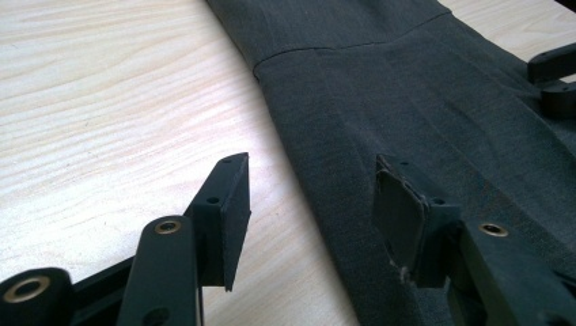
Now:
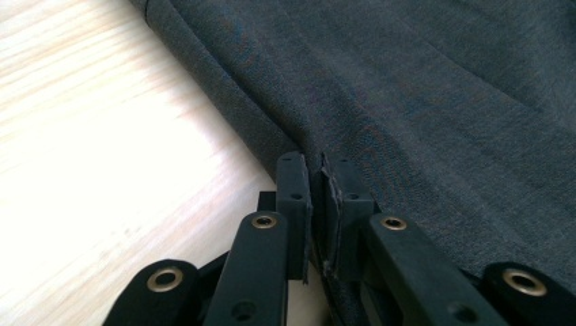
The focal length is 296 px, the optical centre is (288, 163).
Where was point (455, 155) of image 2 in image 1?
[506, 192]
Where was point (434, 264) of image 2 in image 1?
on the gripper
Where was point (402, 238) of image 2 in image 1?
on the gripper
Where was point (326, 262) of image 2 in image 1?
on the gripper
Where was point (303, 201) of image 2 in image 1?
on the gripper
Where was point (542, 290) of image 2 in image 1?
on the gripper
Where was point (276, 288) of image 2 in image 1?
on the gripper
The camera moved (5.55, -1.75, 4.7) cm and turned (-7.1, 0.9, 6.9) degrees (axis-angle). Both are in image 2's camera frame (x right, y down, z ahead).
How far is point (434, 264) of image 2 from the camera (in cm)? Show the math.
In image 1: it moves with the camera, so can't triangulate
Depth by eye ≈ 5.8 cm
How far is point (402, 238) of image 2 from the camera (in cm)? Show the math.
In image 1: it moves with the camera, so can't triangulate
Depth by eye ≈ 6.5 cm
